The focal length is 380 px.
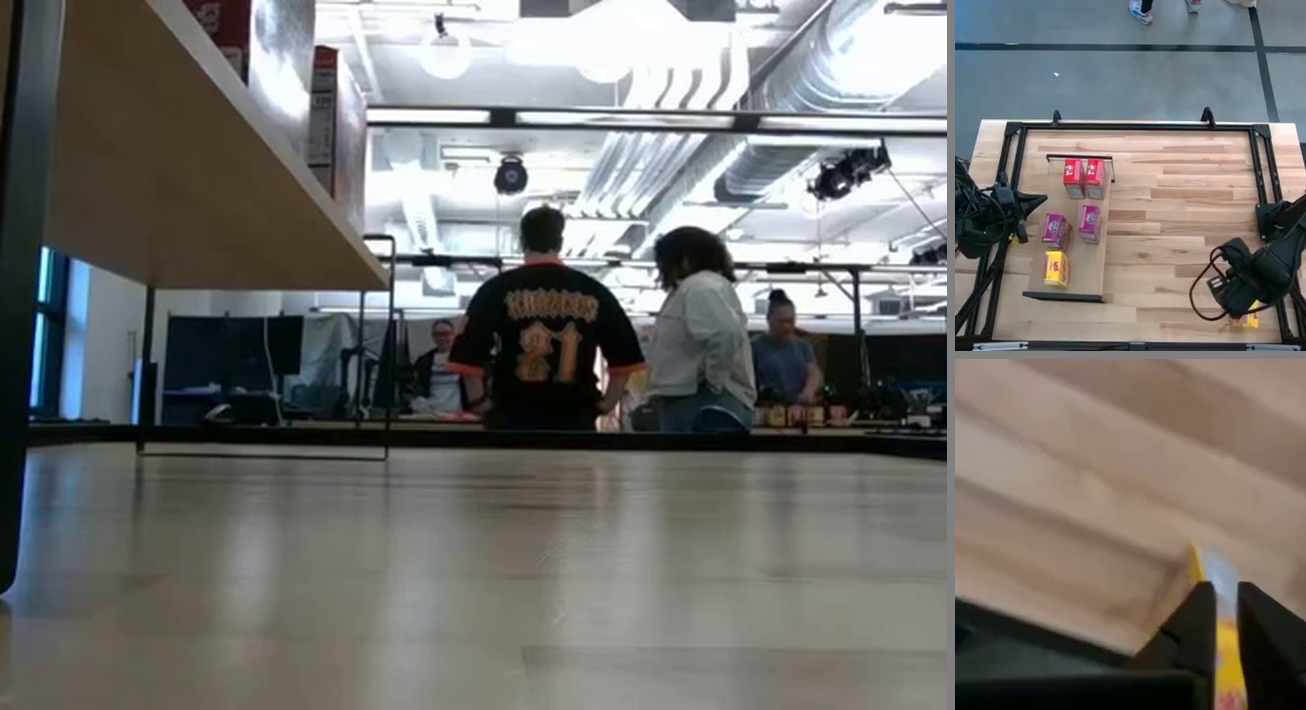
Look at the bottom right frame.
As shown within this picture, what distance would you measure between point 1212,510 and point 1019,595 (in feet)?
0.554

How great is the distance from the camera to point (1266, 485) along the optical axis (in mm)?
280

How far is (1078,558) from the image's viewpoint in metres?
0.311

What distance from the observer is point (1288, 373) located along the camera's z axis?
0.253 meters

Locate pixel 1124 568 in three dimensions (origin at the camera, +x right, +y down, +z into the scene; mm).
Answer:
(-4, 27, 310)

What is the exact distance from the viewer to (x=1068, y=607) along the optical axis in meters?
0.326

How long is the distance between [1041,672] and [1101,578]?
0.095 m

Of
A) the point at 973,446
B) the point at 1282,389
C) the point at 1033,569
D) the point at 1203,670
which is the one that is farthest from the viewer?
the point at 1033,569

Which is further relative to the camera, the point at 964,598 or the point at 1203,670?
the point at 964,598

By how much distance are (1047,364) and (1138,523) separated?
12.5 cm

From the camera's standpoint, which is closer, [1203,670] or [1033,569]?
[1203,670]

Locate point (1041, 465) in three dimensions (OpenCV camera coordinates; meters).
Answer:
(-0.062, -0.050, 0.289)

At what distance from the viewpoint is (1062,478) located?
0.290 meters

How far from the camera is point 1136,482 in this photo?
0.287 metres

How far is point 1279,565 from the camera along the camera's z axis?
0.984 feet

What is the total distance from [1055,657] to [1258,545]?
0.190 m

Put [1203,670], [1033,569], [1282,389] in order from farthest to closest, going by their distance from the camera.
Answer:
[1033,569]
[1282,389]
[1203,670]

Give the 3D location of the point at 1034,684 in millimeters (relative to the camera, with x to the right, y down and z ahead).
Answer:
(-9, 14, 38)

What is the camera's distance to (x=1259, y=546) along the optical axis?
29.6 centimetres

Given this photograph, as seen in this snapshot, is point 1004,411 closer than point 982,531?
Yes

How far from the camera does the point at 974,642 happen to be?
1.078ft

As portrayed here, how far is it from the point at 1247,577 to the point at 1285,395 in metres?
0.144

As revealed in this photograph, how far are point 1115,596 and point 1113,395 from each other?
0.155 meters
